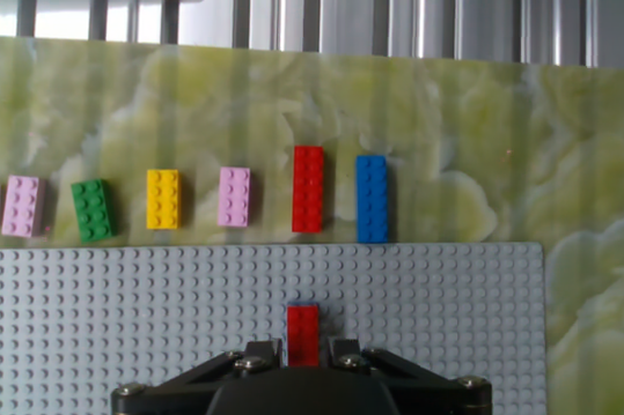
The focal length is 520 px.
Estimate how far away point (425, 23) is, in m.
0.294
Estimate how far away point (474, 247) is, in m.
0.286
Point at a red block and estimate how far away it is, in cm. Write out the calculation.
Pixel: (307, 154)
Endpoints: (306, 232), (309, 146)
Apparent span = √((309 - 306)² + (232 - 146)²) = 86 px
Actual span ≈ 4.5 cm
Distance = focal length · actual span / apparent span = 520 · 4.5 / 86 = 27.2 cm
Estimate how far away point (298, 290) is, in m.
0.282
